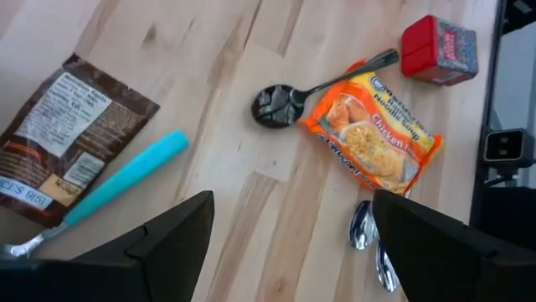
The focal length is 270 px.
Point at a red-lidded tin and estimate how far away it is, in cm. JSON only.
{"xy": [438, 49], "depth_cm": 31.6}
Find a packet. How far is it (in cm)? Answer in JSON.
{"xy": [82, 117], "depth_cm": 21.5}
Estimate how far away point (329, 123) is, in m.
0.281
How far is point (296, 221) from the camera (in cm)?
27.7
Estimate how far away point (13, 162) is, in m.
0.181
